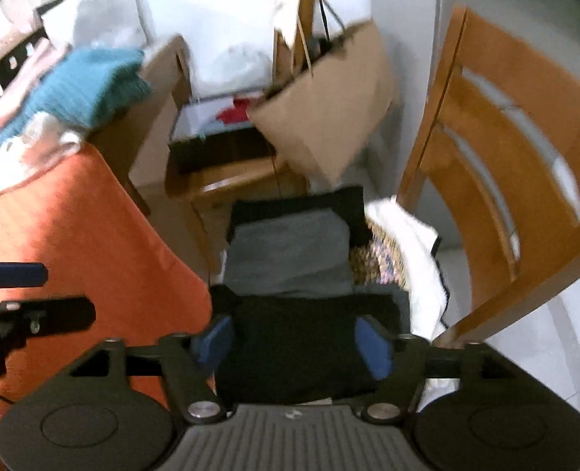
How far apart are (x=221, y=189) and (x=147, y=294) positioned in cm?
37.7

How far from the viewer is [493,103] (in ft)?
1.049

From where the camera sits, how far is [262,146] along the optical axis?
2.721ft

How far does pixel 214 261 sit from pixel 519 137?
1078mm

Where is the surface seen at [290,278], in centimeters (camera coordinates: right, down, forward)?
(0.0, 7.3, 50.9)

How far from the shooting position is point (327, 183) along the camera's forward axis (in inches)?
27.87

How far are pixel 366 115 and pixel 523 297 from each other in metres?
0.580

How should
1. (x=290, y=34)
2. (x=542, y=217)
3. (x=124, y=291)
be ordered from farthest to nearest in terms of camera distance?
(x=290, y=34) → (x=124, y=291) → (x=542, y=217)

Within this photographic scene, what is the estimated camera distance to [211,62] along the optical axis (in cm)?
94.7

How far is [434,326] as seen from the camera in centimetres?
47.7

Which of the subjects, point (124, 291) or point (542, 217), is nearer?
point (542, 217)

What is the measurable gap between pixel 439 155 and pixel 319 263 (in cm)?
28.4

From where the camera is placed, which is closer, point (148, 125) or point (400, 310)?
point (400, 310)

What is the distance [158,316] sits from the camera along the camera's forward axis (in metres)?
0.622

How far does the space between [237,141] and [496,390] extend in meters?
0.835

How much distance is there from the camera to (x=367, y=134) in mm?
735

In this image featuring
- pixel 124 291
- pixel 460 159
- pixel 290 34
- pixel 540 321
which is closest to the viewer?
pixel 460 159

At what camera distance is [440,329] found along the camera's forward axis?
489 mm

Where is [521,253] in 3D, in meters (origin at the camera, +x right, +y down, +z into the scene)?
(0.266, 0.017, 0.278)

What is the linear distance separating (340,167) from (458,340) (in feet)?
1.548

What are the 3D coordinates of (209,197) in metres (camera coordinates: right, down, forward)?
(-0.233, -0.112, 0.864)

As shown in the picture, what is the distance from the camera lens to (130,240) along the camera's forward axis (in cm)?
55.6

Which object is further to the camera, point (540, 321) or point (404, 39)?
point (540, 321)
